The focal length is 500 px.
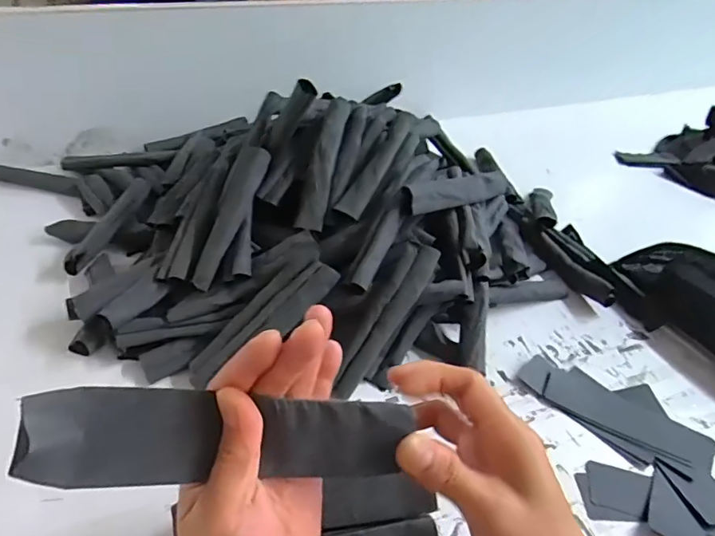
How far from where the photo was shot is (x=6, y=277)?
2.098ft

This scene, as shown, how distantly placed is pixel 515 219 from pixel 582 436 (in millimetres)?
379

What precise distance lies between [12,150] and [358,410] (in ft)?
2.76

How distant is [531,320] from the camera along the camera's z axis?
65.1 cm

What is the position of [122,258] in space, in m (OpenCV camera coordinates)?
(-0.320, -0.013, 0.673)

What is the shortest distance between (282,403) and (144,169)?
2.212 feet

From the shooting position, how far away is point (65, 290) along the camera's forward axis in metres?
0.63

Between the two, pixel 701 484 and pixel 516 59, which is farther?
pixel 516 59

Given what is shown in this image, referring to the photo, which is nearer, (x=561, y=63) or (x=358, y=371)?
(x=358, y=371)

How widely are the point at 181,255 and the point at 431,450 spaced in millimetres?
420

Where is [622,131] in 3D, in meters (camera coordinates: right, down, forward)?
(0.642, -0.331, 1.210)

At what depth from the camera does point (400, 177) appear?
61.7 cm

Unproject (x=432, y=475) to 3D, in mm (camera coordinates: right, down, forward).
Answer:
(38, 107, 256)

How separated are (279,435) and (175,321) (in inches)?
13.54

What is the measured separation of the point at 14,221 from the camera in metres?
0.71

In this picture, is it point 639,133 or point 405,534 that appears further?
point 639,133

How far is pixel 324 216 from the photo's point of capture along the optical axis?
593 millimetres

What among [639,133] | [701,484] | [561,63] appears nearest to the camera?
[701,484]

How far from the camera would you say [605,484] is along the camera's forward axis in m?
0.49

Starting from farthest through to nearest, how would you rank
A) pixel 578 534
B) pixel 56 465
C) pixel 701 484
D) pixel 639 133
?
pixel 639 133, pixel 701 484, pixel 578 534, pixel 56 465

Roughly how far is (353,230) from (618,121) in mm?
954

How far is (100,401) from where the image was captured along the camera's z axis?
0.22 meters

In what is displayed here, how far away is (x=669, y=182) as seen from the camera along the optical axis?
3.376 ft
